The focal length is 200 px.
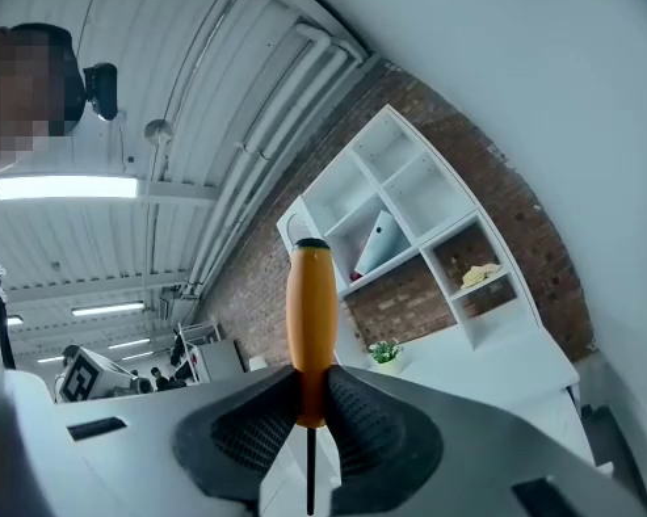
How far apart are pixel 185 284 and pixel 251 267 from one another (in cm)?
178.5

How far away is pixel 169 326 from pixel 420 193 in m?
5.873

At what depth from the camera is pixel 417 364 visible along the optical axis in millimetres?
856

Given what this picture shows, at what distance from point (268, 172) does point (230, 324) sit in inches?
88.79

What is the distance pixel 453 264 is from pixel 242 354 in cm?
282.2

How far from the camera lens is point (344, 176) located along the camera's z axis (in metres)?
1.221

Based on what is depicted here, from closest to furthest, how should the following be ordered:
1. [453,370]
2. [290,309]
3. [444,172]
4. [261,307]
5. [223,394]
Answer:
[223,394] → [290,309] → [453,370] → [444,172] → [261,307]

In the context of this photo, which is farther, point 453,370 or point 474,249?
point 474,249

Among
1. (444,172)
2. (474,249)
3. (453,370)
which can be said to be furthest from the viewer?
(474,249)

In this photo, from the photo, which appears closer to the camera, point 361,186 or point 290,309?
point 290,309

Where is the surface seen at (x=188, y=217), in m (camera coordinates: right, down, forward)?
(-1.653, -0.530, 2.127)

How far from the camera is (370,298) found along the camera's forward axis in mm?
1287

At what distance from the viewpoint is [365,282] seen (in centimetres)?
113.4

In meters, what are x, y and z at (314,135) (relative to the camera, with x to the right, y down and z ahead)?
(-0.070, -1.049, 1.556)

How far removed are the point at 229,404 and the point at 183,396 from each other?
21 millimetres

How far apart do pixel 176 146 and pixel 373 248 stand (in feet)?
6.003

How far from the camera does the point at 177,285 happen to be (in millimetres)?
3267

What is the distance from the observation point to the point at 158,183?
1.501 metres

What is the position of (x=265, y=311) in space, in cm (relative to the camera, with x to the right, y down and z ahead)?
(-63.9, 58.7, 208.3)

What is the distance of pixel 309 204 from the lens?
1.230 m

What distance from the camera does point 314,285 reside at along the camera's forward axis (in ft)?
0.329

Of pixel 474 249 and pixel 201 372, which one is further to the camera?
pixel 201 372

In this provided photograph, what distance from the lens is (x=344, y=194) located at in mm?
1319
